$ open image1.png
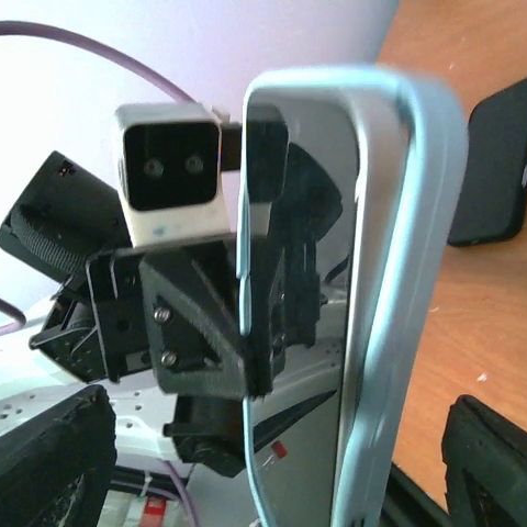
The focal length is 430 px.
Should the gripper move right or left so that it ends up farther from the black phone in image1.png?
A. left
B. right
A
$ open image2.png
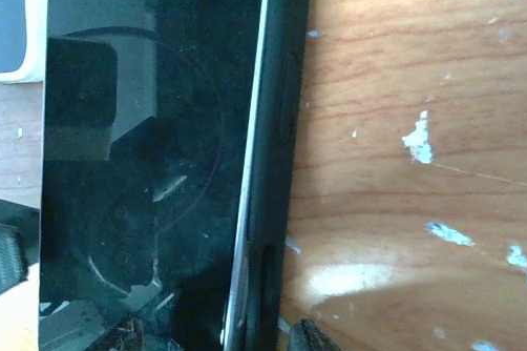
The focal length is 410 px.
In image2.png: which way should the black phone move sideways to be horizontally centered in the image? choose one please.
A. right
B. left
A
